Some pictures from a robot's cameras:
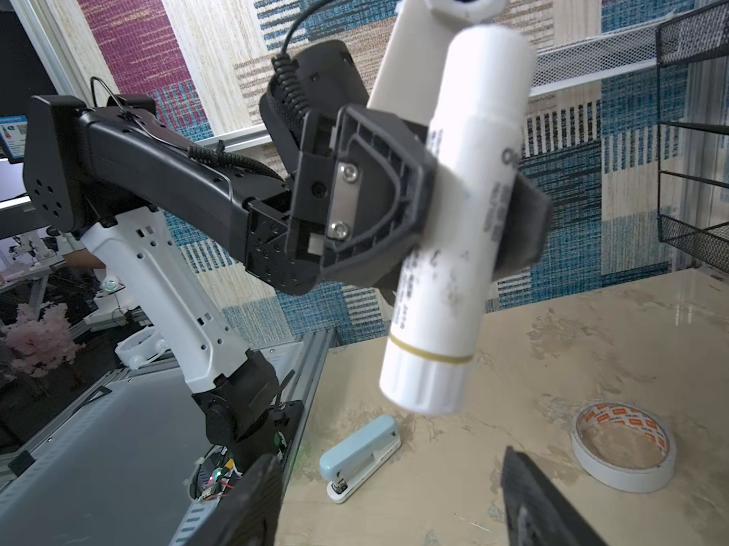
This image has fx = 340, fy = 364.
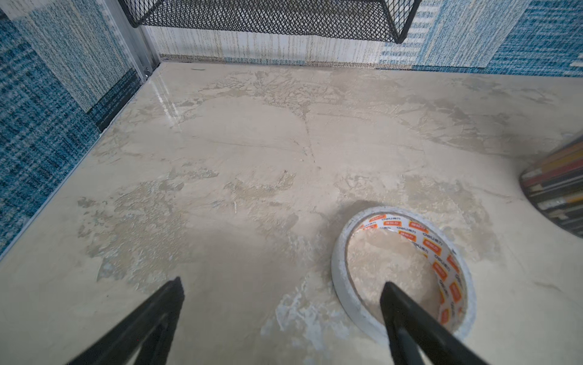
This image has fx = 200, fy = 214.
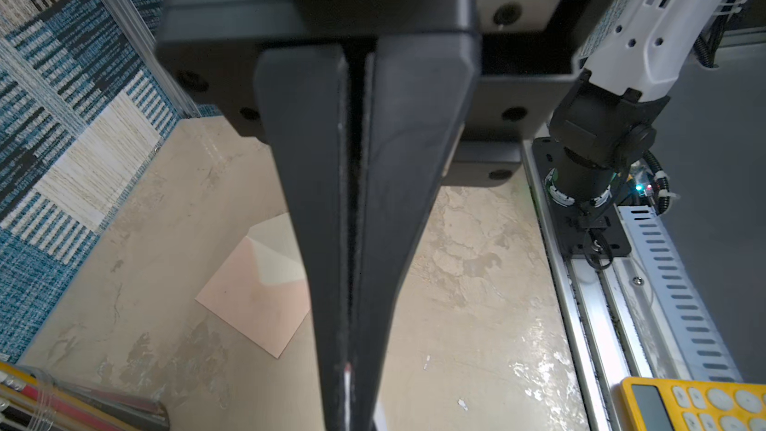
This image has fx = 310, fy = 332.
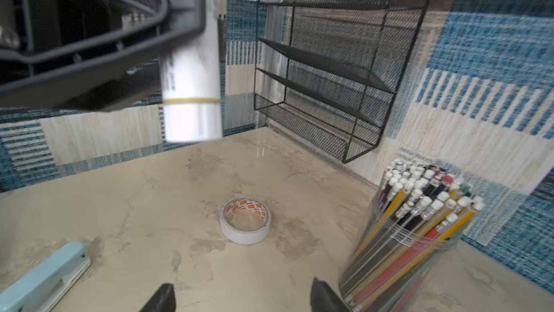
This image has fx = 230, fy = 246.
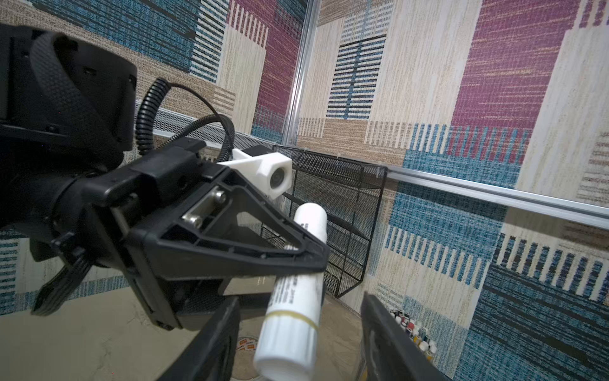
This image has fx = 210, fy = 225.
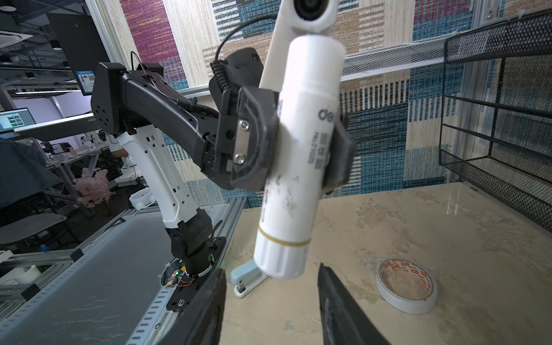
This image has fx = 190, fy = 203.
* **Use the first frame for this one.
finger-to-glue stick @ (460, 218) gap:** 6.8 cm
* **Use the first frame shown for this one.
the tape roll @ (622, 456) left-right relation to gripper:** Right
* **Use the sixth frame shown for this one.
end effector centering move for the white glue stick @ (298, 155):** Right: 1.1 cm, up: 5.9 cm
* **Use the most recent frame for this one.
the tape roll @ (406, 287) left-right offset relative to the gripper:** Right: 24.5 cm
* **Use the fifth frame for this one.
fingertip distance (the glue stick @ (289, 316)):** 0.6 cm
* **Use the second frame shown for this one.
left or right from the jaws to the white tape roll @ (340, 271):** Right
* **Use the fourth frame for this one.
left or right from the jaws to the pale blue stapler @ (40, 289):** Left
